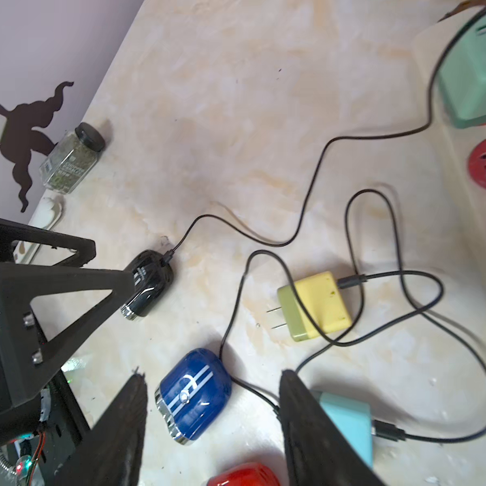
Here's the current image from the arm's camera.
> Right or left: which way to slide the gripper toward the teal adapter located at 482,79?
right
> Check the wrist cam and decide if the hand goes up or down to aim at the teal adapter located at 482,79.
up
> Distance of the teal adapter located at 482,79 from the lens (centimetres)? A rough figure will do. Just the number.
14
